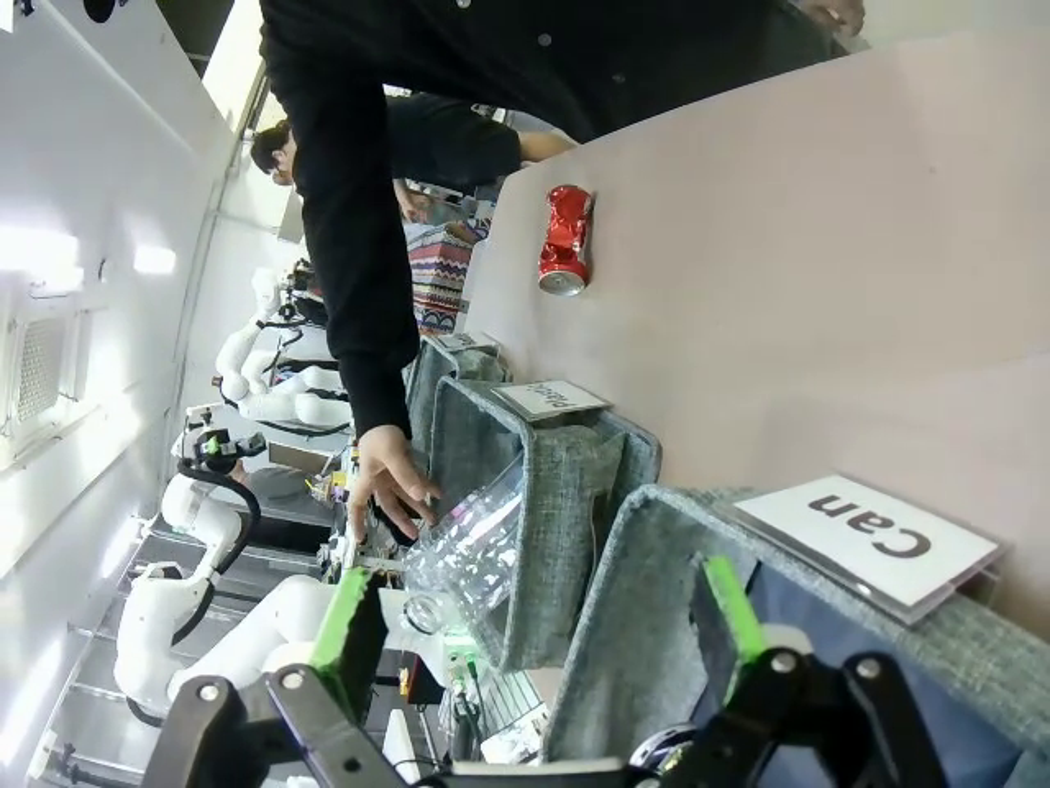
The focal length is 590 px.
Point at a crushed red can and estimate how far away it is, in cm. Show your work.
Location: (563, 263)
Edges: (562, 295), (569, 186)
Span in the image = √((569 - 562)² + (295 - 186)²) = 109 px
Actual span ≈ 12.5 cm
Depth = focal length · actual span / span in the image = 590 · 12.5 / 109 = 67.7 cm
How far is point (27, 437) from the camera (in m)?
2.29
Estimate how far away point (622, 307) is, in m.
0.56
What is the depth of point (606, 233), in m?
0.62
